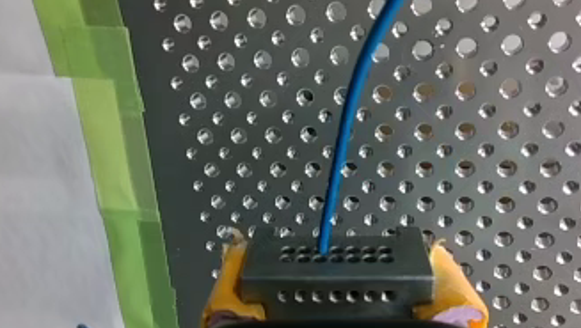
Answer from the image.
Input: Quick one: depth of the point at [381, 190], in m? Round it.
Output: It's about 0.29 metres away.
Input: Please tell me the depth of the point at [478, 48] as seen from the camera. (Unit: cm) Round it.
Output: Roughly 25 centimetres.
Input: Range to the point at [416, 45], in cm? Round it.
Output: The camera is 25 centimetres from the point at [416, 45].
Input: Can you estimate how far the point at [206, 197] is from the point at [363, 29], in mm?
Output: They're about 133 millimetres apart.
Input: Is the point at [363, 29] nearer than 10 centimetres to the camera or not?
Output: no
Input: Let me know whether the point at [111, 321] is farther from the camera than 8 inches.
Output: yes
